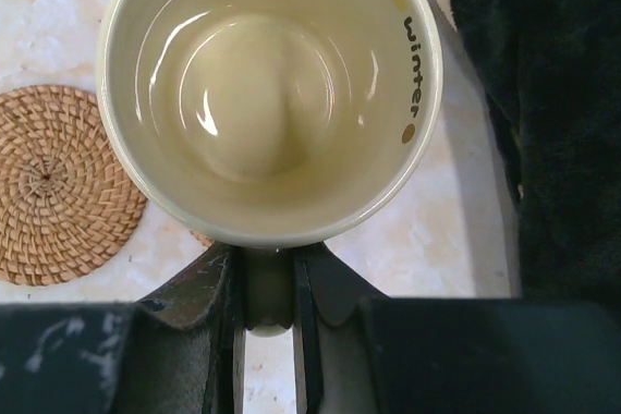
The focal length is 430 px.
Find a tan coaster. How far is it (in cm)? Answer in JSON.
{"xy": [38, 204], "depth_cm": 22.3}
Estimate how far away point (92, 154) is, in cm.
23.1
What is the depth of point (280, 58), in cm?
13.3
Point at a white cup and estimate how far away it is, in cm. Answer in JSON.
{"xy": [268, 68], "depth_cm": 13.3}
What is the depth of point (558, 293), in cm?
21.4
